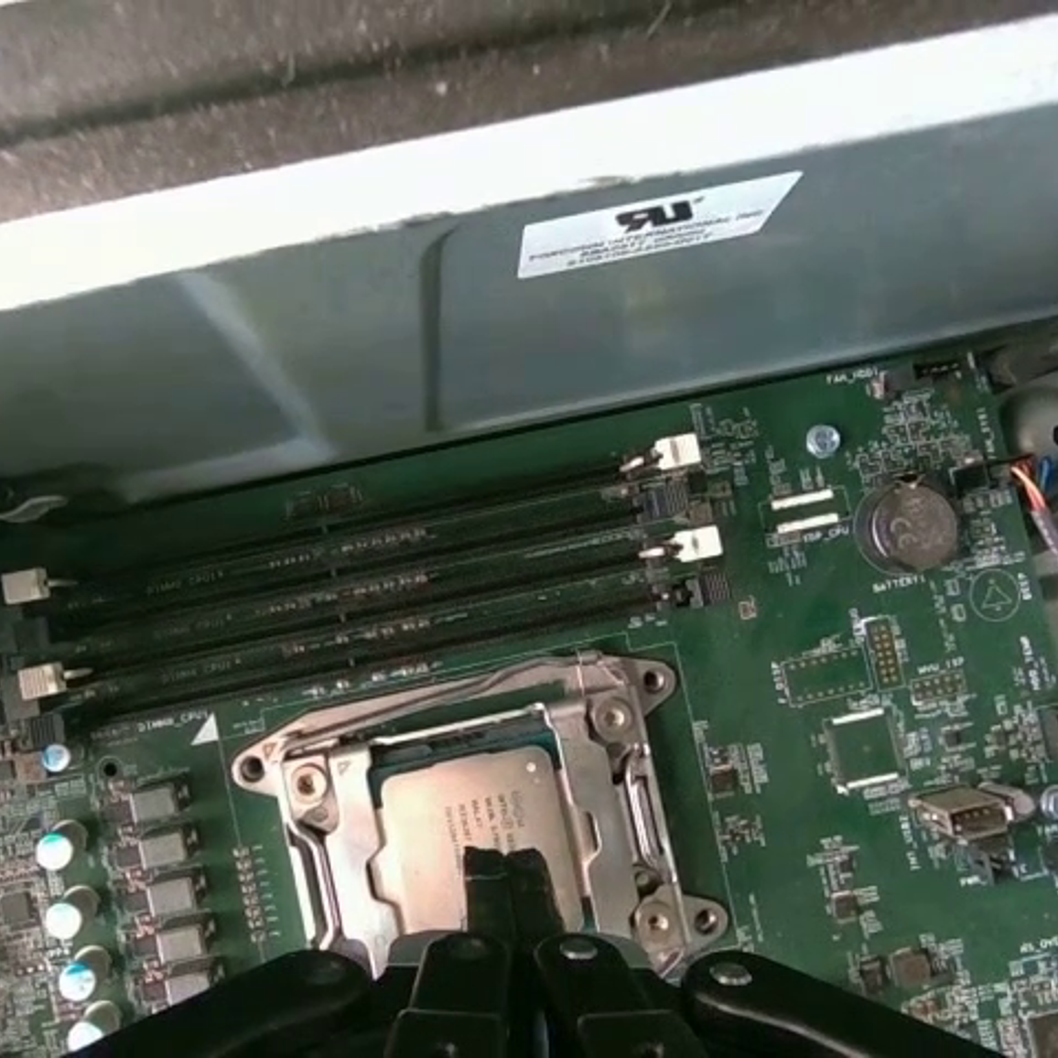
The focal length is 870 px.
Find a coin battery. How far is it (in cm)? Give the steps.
Pixel: (909, 525)
Edges: (863, 550), (954, 504)
Apparent span = sqrt((954 - 863)^2 + (550 - 504)^2) = 102 px
Real span: about 2.3 cm
Distance from the camera = focal length * real span / apparent span = 870 * 2.3 / 102 = 19.6 cm
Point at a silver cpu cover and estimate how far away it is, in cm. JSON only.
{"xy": [329, 818], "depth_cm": 19.5}
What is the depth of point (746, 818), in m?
0.201
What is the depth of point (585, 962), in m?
0.106
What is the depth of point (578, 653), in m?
0.198
